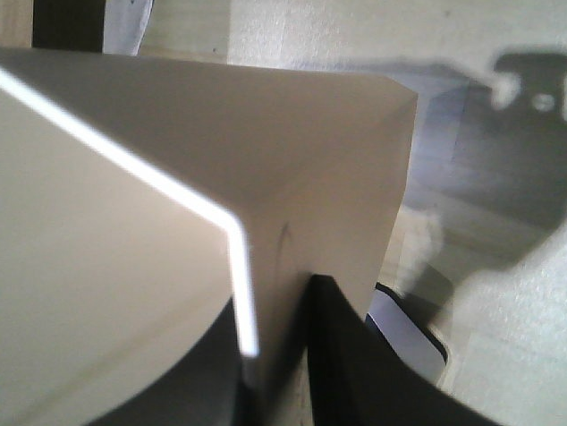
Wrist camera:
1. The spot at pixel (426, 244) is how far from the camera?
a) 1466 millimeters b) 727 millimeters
b
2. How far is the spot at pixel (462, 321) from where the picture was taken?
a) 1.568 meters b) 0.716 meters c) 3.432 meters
b
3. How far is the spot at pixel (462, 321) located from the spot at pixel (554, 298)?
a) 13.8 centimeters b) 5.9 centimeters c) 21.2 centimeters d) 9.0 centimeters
a
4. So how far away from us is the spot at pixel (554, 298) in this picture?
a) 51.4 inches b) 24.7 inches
b
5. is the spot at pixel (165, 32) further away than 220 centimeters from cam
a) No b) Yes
a
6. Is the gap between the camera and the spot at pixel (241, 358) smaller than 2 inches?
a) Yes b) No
b
